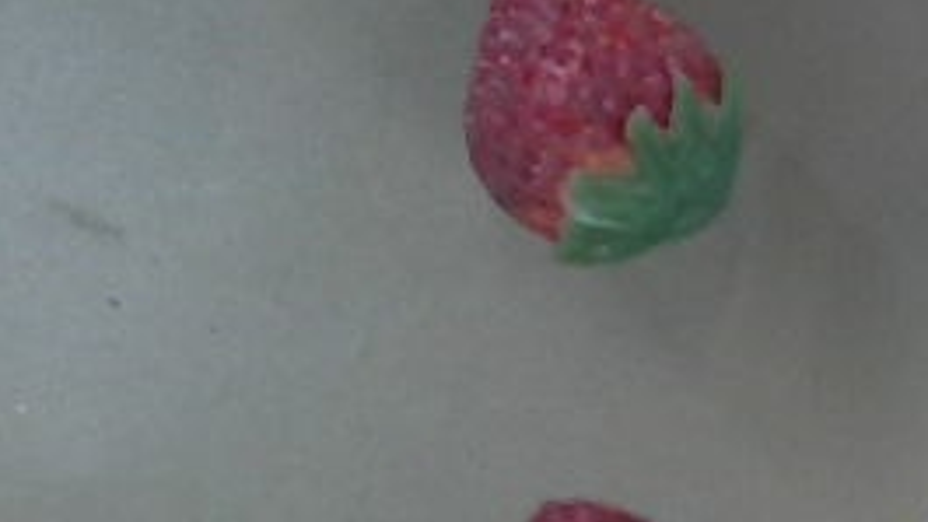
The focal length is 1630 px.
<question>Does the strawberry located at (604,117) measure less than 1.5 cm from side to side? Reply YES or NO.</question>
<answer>NO</answer>
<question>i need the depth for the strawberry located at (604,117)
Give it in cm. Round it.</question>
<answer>18</answer>
